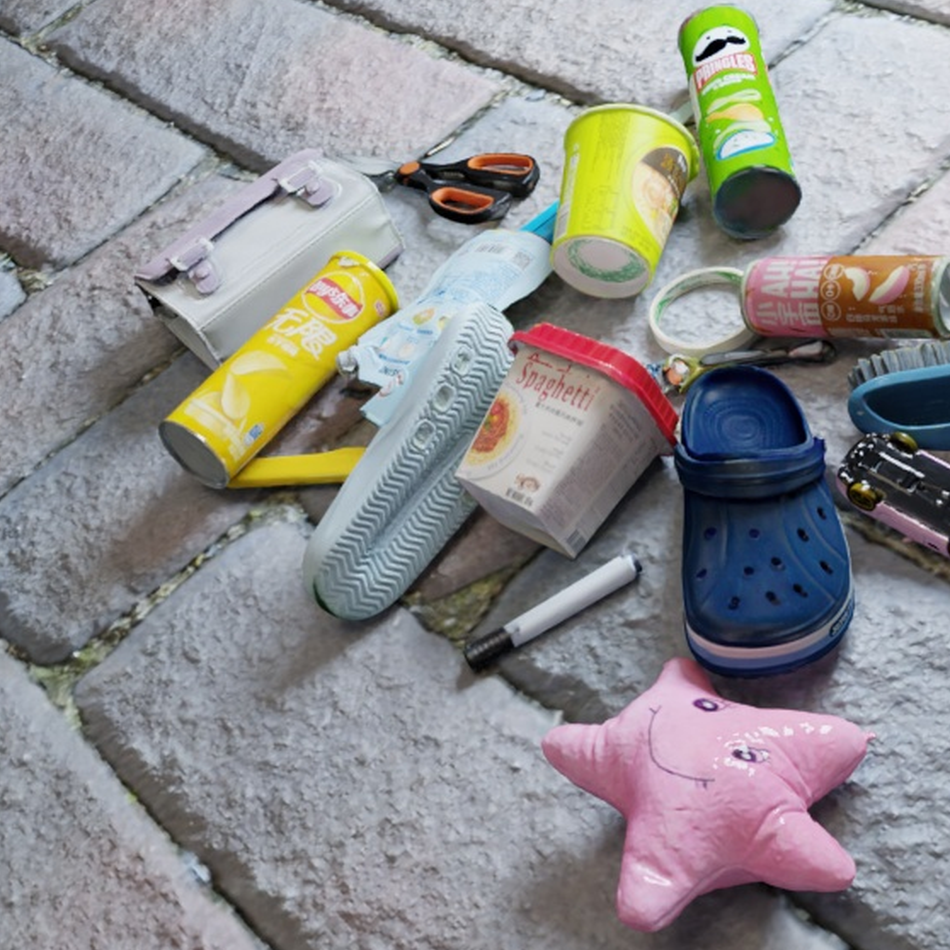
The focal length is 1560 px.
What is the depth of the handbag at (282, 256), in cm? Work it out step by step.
Edges: (156, 314), (377, 185)
True size across the line of sight ≈ 22.0 cm
Apparent size = √((377 − 156)² + (314 − 185)²) = 256 px
Distance from the camera = focal length × true size / apparent size = 1560 × 22.0 / 256 = 134.1 cm
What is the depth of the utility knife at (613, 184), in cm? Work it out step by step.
Edges: (622, 103), (622, 265)
True size across the line of sight ≈ 13.7 cm
Apparent size = 265 − 103 = 162 px
Distance from the camera = focal length × true size / apparent size = 1560 × 13.7 / 162 = 131.9 cm
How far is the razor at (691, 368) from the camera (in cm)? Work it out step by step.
Edges: (656, 376), (834, 357)
True size across the line of sight ≈ 12.8 cm
Apparent size = √((834 − 656)² + (376 − 357)²) = 179 px
Distance from the camera = focal length × true size / apparent size = 1560 × 12.8 / 179 = 111.6 cm
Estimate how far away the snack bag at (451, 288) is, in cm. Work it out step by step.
Edges: (340, 370), (552, 222)
True size across the line of sight ≈ 20.3 cm
Apparent size = √((552 − 340)² + (370 − 222)²) = 259 px
Distance from the camera = focal length × true size / apparent size = 1560 × 20.3 / 259 = 122.3 cm
